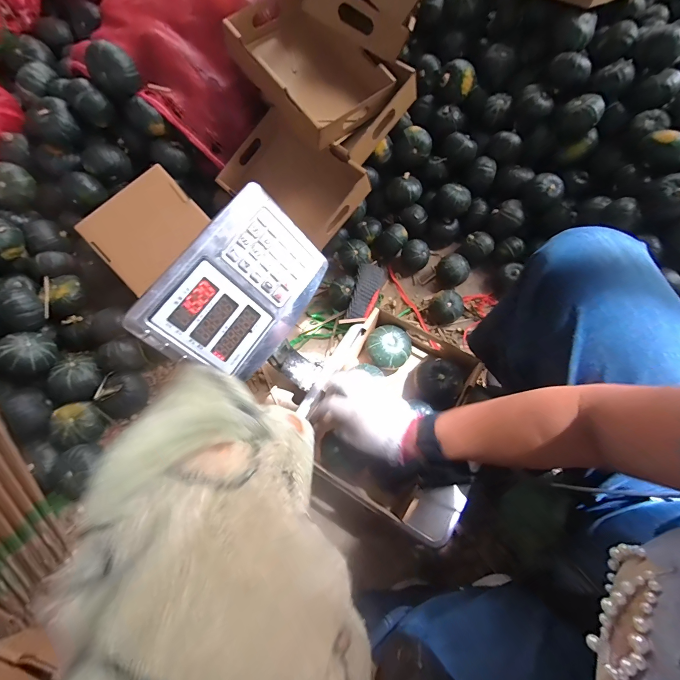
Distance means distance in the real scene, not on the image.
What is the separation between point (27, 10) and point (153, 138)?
48.8 cm

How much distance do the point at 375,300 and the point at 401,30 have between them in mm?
527

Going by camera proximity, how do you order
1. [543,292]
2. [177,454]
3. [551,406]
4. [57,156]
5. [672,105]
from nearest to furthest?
[177,454] < [551,406] < [543,292] < [672,105] < [57,156]

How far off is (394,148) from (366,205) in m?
0.141

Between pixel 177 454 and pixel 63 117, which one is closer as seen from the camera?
pixel 177 454

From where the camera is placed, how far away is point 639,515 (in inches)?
13.35

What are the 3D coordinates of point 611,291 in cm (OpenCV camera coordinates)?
(28.0, -5.0, 34.2)

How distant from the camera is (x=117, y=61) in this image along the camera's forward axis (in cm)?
68.4

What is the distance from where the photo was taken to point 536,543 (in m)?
0.488

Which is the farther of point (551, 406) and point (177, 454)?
point (551, 406)

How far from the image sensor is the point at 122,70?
69.3 cm

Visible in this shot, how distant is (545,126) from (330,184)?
1.589 ft

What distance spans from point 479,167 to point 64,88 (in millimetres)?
940

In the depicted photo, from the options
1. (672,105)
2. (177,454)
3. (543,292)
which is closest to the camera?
(177,454)

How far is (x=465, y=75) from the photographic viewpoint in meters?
0.732

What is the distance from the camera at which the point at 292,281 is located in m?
0.471

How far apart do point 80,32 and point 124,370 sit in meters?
0.875

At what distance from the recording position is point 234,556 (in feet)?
0.605

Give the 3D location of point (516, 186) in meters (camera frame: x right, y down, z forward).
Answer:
(0.401, -0.349, 0.753)

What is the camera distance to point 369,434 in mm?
459

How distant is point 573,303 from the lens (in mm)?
358

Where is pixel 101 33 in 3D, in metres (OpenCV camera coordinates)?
(-0.551, -0.708, 0.765)

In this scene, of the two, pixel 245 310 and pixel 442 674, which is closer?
pixel 442 674
